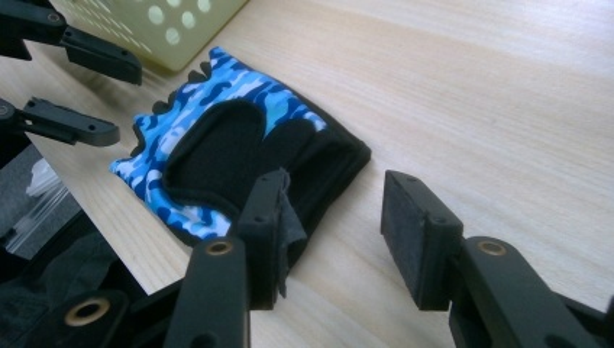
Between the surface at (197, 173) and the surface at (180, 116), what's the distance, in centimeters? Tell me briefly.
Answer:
Approximately 3.5 centimeters.
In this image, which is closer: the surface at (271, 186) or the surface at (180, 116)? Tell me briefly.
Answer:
Looks like the surface at (271, 186).
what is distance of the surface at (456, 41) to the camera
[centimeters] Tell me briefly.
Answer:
Its depth is about 16.1 centimeters.
